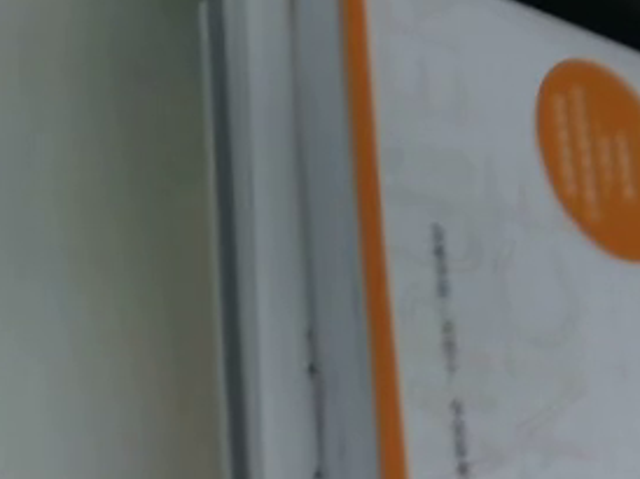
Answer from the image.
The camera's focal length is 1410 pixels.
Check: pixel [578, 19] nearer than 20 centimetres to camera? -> nope
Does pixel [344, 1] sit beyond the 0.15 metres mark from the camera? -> yep
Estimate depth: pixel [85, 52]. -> 38 centimetres
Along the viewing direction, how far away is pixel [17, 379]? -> 32 centimetres
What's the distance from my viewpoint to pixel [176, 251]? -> 37 centimetres
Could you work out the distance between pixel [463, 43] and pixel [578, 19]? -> 5 centimetres
